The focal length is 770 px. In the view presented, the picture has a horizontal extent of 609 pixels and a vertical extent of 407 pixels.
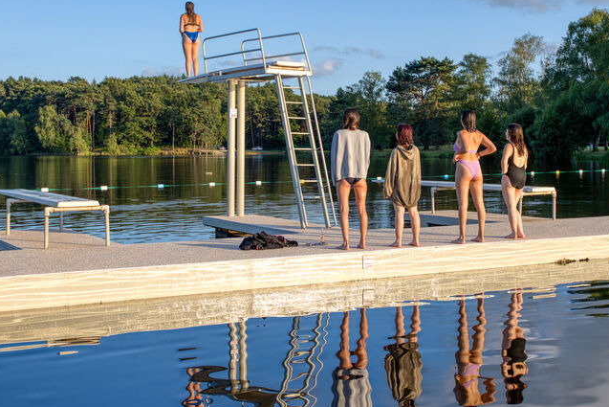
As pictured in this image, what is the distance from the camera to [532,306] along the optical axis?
9.65m

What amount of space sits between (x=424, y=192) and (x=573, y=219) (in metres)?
19.7

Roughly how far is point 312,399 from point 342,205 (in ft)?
16.4

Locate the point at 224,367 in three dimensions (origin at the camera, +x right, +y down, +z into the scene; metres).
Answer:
(-0.74, 1.51, 7.21)

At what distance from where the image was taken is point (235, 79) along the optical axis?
52.2ft

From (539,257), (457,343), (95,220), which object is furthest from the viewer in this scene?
(95,220)

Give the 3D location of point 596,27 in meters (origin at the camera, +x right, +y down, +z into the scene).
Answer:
(28.07, -16.93, 72.85)

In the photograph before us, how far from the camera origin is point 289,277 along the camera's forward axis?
10607 millimetres

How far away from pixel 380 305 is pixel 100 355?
374cm

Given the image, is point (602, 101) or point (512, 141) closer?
point (512, 141)

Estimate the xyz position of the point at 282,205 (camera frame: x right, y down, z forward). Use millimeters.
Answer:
(-799, 66, 28297)

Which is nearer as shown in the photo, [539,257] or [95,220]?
[539,257]

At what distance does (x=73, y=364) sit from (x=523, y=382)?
4118 mm

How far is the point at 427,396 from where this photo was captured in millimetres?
6253

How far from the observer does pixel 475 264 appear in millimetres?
11763

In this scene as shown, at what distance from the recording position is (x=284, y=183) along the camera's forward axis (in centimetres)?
4296

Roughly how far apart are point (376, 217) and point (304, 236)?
33.2ft

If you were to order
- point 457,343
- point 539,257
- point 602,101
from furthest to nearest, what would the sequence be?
1. point 602,101
2. point 539,257
3. point 457,343

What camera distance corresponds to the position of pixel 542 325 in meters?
8.66

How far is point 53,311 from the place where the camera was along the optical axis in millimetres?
9449

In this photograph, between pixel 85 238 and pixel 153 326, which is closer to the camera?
pixel 153 326

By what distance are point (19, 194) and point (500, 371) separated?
9395 millimetres

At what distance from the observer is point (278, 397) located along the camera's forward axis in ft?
20.7
